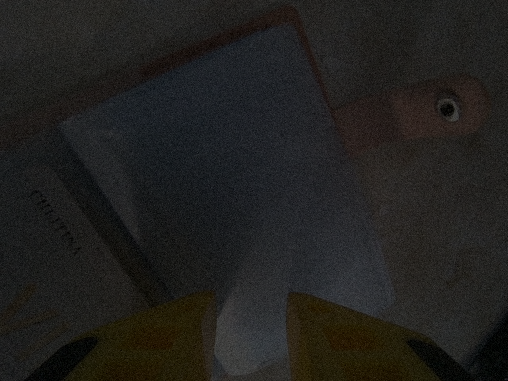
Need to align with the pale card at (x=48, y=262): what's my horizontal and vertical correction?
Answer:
49 mm to the left, 25 mm up
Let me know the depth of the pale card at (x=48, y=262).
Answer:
74 mm
